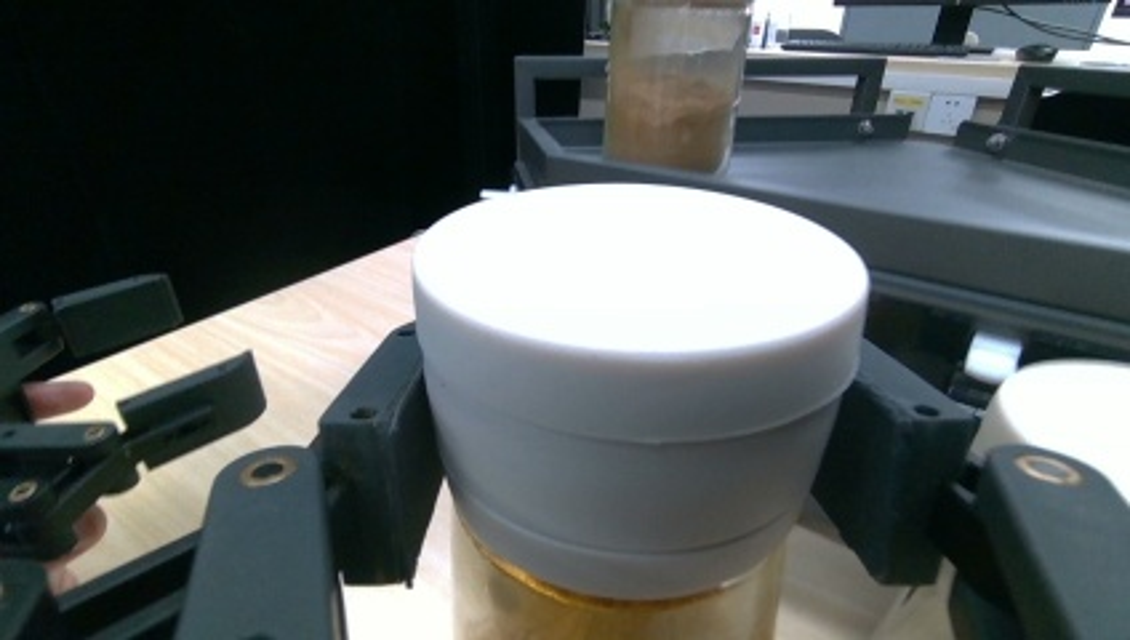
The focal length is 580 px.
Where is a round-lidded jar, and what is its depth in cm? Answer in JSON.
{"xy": [640, 313], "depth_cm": 6.3}
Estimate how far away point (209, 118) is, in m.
1.133
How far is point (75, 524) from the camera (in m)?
0.184
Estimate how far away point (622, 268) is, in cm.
7.3
